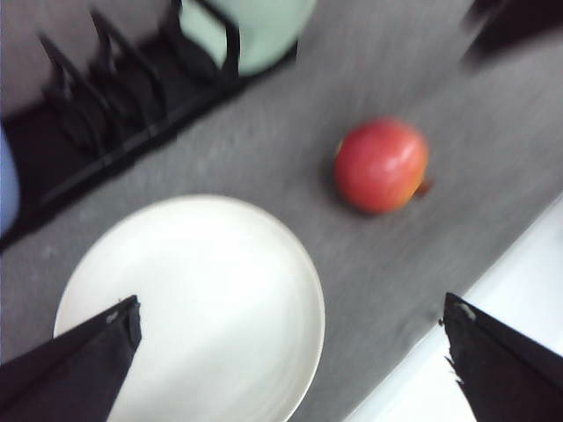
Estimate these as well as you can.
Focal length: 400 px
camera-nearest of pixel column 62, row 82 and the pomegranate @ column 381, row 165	The pomegranate @ column 381, row 165.
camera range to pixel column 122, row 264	0.342 meters.
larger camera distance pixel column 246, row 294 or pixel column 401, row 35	Pixel column 401, row 35.
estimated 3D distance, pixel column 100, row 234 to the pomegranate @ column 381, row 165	0.257 meters.
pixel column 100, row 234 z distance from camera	0.362 meters.
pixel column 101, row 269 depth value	0.334 meters.
